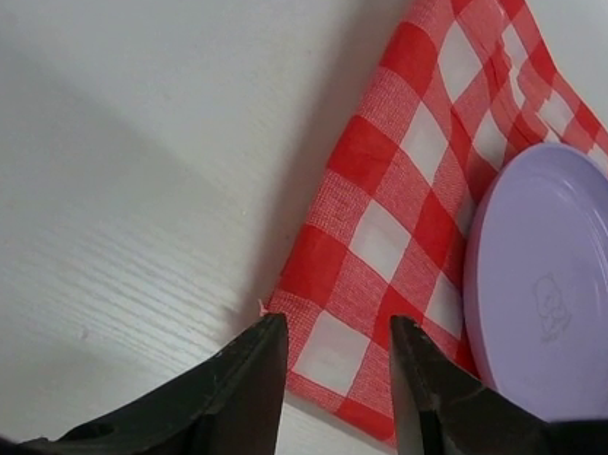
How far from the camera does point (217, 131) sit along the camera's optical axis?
0.249 meters

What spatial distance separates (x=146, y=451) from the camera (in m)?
0.063

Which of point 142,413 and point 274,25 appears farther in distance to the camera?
point 274,25

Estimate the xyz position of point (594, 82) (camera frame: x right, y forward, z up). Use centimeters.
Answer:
(23.5, 44.5, 11.8)

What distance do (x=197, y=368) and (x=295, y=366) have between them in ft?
0.406

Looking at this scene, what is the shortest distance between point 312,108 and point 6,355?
16.5cm

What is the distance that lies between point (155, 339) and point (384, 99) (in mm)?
141

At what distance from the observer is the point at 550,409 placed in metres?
0.324

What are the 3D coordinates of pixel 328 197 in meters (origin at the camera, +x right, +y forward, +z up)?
(0.011, 0.244, 0.012)

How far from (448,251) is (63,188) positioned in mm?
181

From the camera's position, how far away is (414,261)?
271 mm

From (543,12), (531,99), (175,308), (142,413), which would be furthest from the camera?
(543,12)

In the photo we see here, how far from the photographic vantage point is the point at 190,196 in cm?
23.6

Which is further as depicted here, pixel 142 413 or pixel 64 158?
pixel 64 158

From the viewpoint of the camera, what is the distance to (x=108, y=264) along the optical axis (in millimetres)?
214

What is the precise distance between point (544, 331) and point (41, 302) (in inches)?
10.85

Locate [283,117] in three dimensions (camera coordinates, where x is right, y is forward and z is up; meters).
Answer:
(-0.009, 0.269, 0.050)

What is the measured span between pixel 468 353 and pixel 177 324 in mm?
153

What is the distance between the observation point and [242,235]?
0.246 meters

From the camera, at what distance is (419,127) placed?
267 millimetres

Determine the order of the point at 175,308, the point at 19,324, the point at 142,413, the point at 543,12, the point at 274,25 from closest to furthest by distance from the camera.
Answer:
1. the point at 142,413
2. the point at 19,324
3. the point at 175,308
4. the point at 274,25
5. the point at 543,12

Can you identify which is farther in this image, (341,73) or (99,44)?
(341,73)

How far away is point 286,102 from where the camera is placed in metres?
0.271
